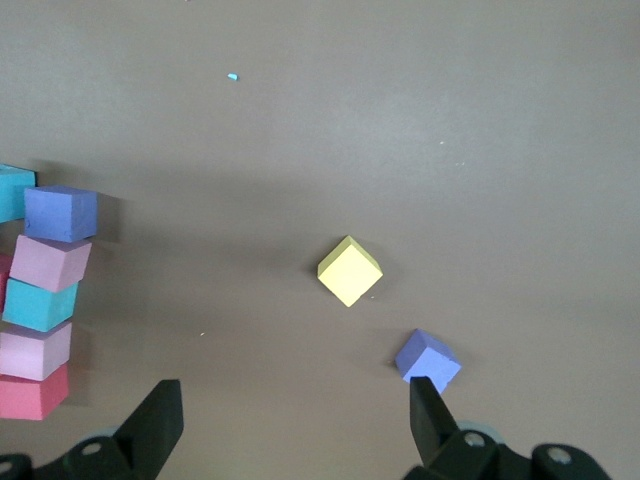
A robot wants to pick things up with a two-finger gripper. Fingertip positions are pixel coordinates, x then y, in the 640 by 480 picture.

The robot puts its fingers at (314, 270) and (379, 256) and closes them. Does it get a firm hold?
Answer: Yes

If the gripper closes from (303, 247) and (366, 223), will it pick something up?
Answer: No

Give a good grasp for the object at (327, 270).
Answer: [[327, 244], [370, 291]]

